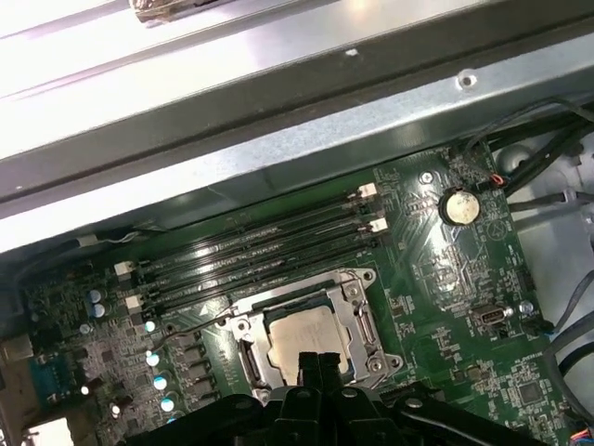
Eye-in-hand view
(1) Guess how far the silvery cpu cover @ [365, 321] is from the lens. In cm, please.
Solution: 22
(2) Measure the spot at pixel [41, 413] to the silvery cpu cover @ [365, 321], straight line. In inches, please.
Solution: 8
